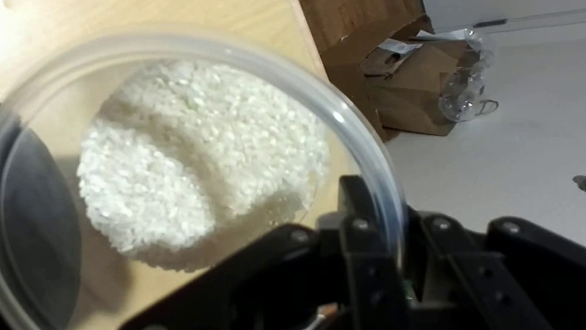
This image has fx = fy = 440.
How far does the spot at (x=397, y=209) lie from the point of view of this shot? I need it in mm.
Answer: 141 millimeters
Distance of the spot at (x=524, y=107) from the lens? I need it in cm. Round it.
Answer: 168 centimeters
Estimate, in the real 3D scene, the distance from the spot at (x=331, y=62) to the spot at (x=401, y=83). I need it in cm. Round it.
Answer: 27 centimeters
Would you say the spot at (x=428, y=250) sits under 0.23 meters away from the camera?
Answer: yes
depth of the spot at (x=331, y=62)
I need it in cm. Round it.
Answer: 166 centimeters
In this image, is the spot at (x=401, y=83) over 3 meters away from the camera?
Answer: no
